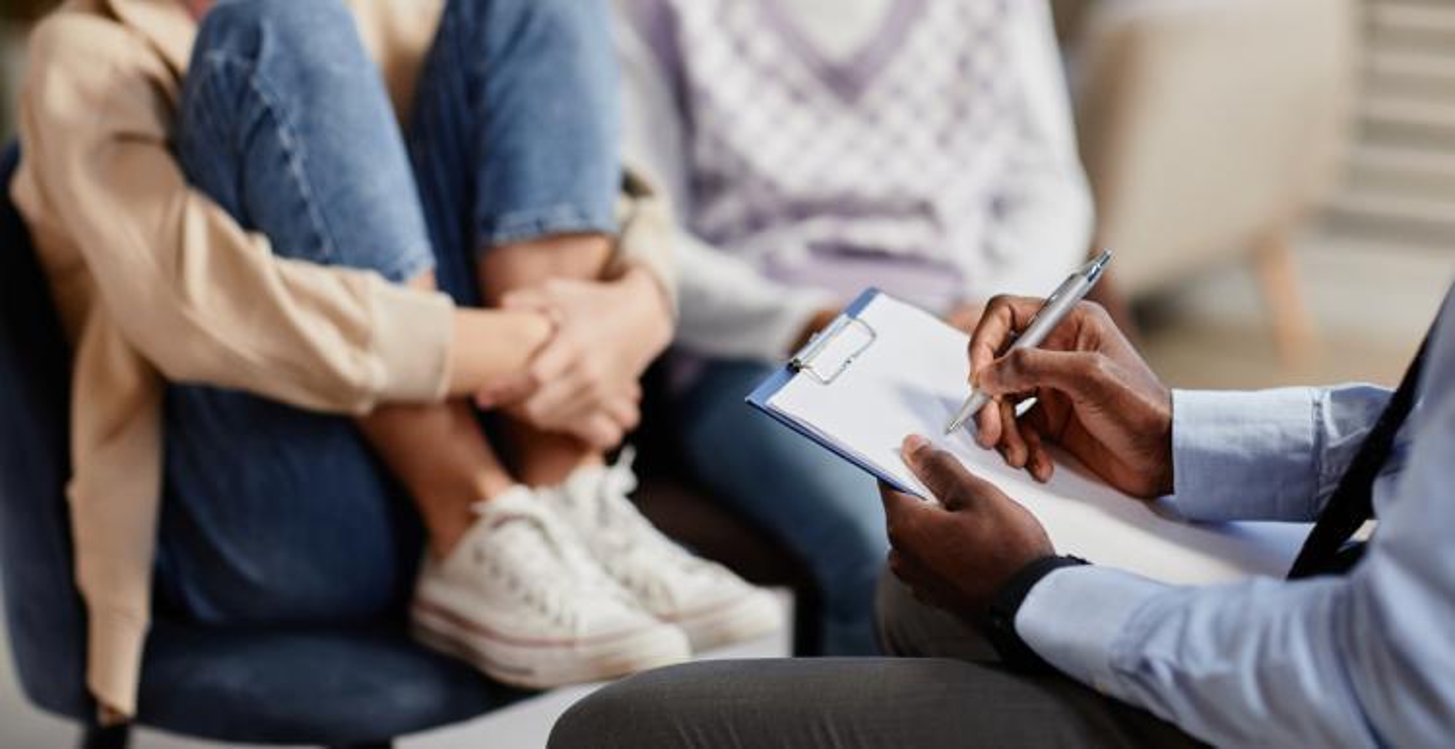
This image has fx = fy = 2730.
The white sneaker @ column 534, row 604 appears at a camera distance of 183 centimeters.
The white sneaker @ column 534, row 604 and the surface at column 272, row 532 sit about 20 centimeters from each other.
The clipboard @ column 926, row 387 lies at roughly 160 centimeters from the camera.
